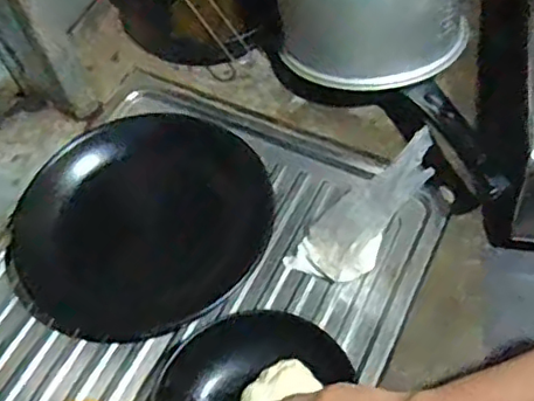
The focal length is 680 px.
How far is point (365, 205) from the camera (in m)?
0.627
